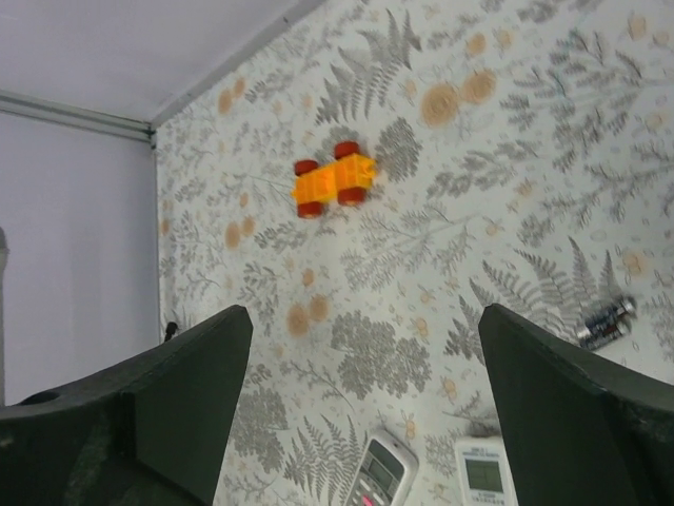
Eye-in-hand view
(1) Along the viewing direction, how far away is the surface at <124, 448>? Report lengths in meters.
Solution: approximately 0.076 meters
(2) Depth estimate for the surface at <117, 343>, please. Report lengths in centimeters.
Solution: approximately 85.9 centimeters
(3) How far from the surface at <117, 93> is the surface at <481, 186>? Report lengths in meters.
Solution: approximately 0.685 meters
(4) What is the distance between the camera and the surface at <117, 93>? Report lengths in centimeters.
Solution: approximately 79.9 centimeters
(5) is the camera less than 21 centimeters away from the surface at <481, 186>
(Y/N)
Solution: N
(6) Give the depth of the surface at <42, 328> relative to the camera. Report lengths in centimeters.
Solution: approximately 78.2 centimeters
